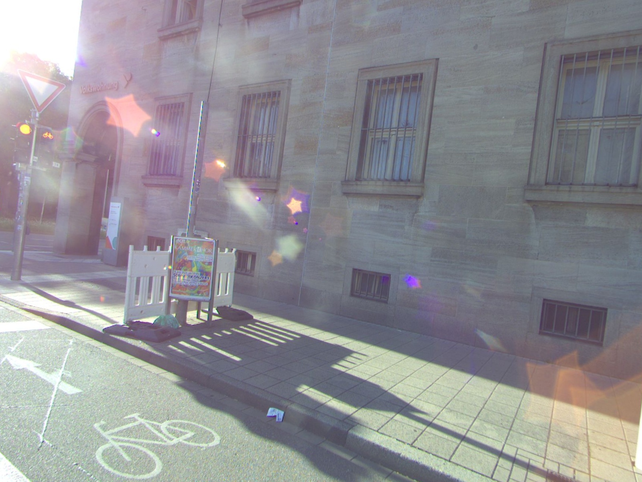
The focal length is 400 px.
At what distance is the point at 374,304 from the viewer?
24.3ft

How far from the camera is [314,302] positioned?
814 cm

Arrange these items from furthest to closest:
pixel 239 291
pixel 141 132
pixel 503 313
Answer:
pixel 141 132
pixel 239 291
pixel 503 313

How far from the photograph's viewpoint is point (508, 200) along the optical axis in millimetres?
6292

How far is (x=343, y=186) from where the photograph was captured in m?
7.89

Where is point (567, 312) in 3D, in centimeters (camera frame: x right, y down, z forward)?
(376, 105, 587)

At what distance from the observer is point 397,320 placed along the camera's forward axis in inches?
281

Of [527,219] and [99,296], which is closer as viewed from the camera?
[527,219]

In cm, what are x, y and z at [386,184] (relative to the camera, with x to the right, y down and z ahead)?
(123, -102, 737)

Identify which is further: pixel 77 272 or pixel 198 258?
pixel 77 272

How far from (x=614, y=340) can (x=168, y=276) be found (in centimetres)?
641

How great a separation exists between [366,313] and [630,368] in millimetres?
4081

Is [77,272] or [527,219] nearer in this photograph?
[527,219]

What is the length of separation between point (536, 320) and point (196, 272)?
5171 millimetres

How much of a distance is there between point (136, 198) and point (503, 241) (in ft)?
33.3

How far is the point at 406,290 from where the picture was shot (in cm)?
712

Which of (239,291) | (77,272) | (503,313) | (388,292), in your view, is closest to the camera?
(503,313)

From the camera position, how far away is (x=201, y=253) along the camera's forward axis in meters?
5.86

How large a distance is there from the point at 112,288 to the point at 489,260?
7679 mm

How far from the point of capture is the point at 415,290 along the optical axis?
702 cm

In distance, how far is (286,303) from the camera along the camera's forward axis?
854cm

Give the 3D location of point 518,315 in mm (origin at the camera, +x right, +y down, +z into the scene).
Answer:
(3094, 1122, 6065)

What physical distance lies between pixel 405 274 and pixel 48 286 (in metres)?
7.26
